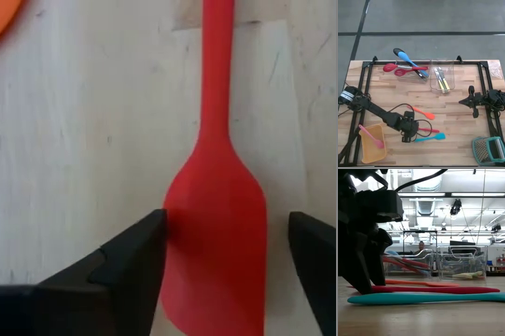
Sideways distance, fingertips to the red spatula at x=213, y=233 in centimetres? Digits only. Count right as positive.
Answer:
-0.6
